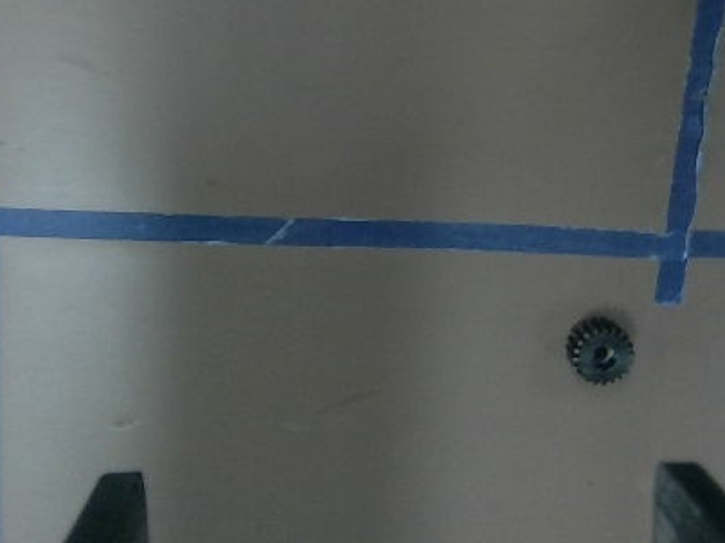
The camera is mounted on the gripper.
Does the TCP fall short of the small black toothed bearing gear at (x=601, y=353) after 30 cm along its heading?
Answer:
No
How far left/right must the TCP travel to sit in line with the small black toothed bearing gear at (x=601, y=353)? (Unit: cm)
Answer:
Right: 8.5 cm
